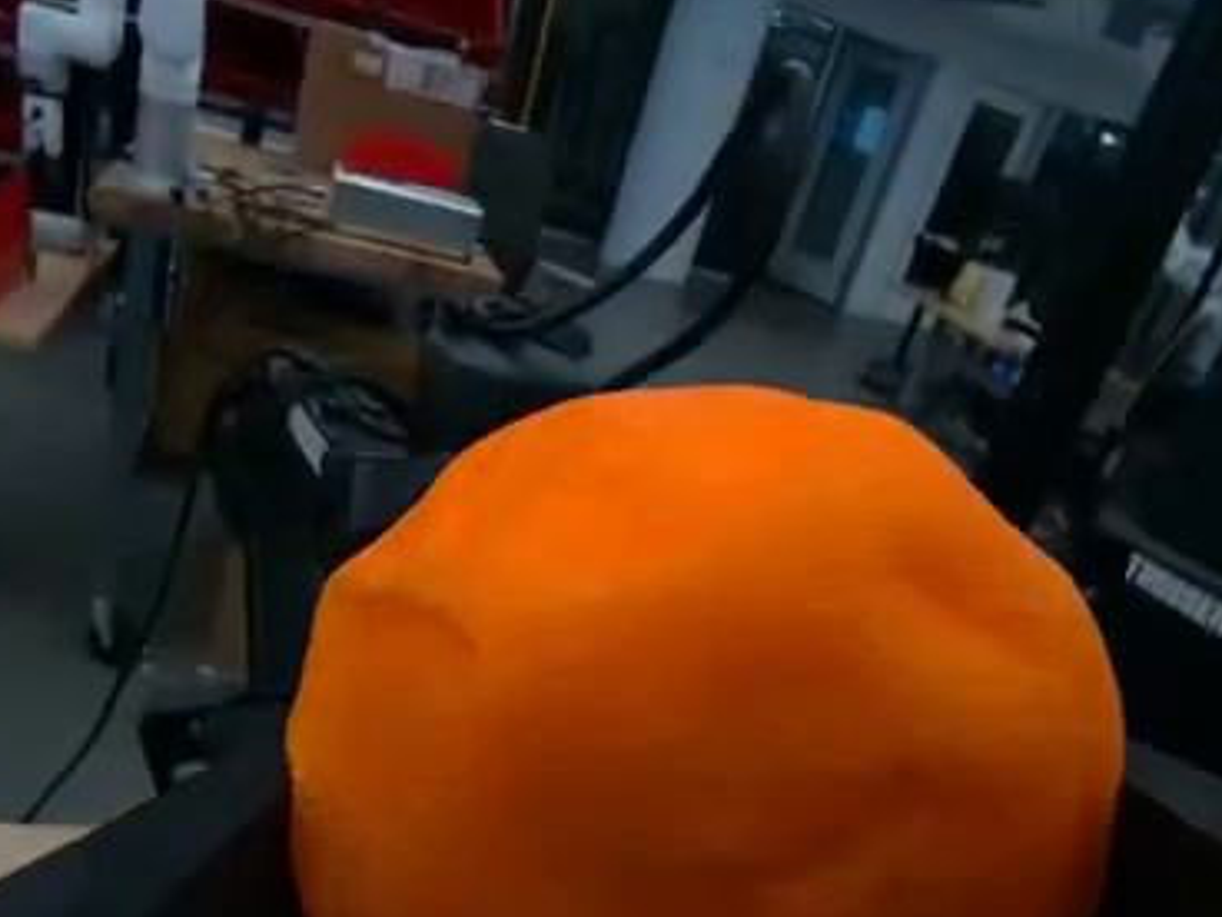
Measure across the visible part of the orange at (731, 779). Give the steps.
Real span ≈ 6.5 cm
Endpoints: (297, 779), (1117, 779)
Span in pixels = 1117 − 297 = 820 px
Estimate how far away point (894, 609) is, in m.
0.08
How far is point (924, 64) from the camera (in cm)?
473.0
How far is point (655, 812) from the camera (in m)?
0.08
